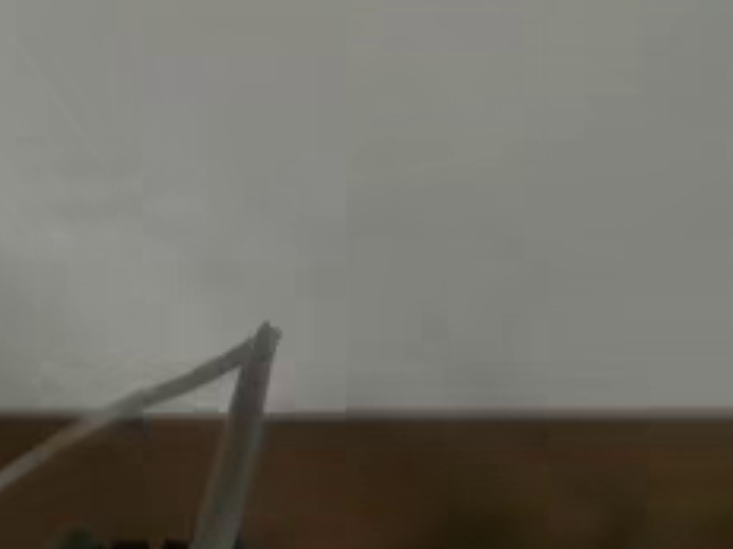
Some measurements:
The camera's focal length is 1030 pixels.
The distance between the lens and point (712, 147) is 527 millimeters.
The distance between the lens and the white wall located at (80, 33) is 388 millimeters.
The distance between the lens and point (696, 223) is 564 millimeters.
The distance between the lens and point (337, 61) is 432 millimeters.
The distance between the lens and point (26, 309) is 484 millimeters.
